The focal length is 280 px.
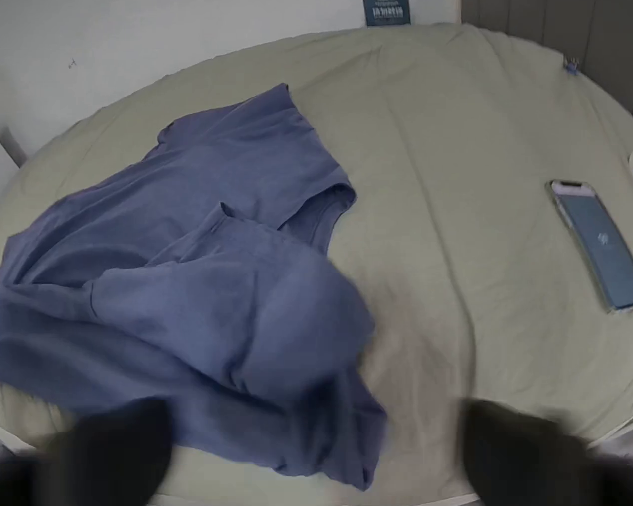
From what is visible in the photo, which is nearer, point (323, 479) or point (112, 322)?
point (323, 479)

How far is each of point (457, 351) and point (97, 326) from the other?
0.312 meters

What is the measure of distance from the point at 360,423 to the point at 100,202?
42.2cm

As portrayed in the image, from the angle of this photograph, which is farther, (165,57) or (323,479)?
(165,57)

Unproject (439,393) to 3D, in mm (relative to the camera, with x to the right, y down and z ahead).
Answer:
(71, 80, 140)

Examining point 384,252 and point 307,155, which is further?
point 307,155

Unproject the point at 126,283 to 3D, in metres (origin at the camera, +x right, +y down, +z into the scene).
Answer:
(-0.174, 0.025, 0.222)

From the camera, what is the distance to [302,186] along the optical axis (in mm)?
254

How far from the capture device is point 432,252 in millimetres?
196

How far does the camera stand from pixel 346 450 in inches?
4.89

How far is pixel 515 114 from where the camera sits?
0.291m

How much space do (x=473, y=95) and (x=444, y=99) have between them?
2.08 inches

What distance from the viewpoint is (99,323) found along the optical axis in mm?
219

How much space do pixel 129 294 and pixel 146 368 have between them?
0.067 metres

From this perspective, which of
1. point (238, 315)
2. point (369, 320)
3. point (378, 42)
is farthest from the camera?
point (378, 42)

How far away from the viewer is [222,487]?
4.98 inches

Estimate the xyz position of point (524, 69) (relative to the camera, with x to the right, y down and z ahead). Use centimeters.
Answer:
(38.5, -35.3, 36.3)

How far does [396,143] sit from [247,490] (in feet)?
1.063

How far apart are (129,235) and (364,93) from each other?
1.176 ft

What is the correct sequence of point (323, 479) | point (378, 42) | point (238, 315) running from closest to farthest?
1. point (323, 479)
2. point (238, 315)
3. point (378, 42)

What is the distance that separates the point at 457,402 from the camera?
0.135 meters

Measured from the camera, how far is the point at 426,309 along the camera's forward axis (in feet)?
0.562

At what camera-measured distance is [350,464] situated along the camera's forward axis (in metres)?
0.121
